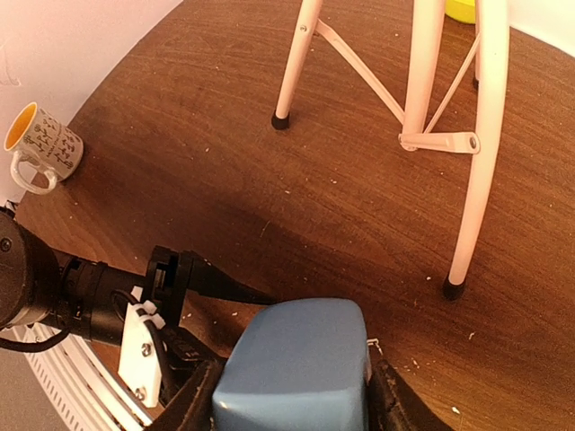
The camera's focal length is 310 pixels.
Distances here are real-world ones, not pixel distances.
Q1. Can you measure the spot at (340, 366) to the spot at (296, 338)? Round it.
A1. 3 centimeters

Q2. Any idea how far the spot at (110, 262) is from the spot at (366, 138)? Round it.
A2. 34 centimeters

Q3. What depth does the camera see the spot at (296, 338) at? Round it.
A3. 11 centimeters

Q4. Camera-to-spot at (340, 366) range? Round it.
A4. 8 centimeters

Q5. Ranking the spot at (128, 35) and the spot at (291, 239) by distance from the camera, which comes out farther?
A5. the spot at (128, 35)

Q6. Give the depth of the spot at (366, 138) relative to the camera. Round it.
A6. 31 centimeters

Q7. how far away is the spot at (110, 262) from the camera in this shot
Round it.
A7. 33 centimeters

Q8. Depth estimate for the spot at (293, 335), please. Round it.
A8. 11 centimeters

